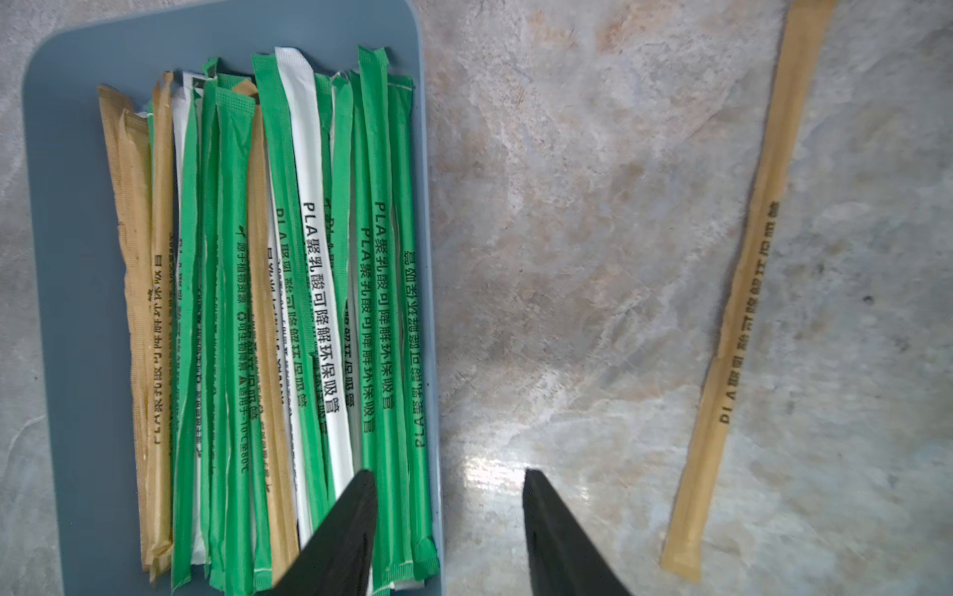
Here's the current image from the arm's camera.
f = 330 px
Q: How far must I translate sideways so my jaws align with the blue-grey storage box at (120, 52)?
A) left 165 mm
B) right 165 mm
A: A
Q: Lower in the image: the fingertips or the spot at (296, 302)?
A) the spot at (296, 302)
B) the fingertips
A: B
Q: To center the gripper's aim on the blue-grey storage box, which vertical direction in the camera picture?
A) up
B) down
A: A
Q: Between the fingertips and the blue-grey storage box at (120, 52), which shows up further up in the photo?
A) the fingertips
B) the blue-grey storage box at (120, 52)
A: B
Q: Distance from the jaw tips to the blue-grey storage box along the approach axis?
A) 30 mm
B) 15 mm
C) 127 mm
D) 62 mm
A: C
